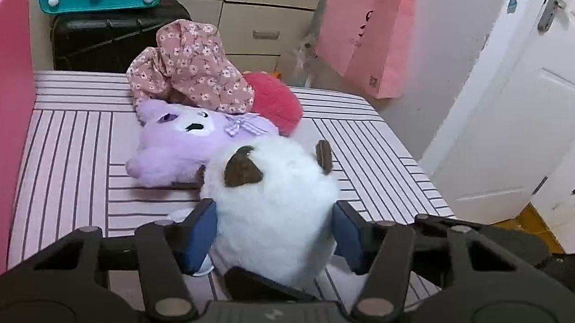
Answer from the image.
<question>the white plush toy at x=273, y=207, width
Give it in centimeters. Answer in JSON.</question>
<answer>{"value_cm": 6.2}</answer>
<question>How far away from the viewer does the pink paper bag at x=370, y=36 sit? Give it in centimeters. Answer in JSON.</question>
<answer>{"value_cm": 80.7}</answer>
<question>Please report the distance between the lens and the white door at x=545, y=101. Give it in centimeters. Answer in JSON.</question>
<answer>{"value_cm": 77.5}</answer>
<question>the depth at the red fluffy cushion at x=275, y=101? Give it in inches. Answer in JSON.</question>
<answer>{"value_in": 10.5}</answer>
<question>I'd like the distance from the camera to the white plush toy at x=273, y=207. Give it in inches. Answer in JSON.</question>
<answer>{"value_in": 5.5}</answer>
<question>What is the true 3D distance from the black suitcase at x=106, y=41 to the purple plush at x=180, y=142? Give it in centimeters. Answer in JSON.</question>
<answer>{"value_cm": 62.0}</answer>
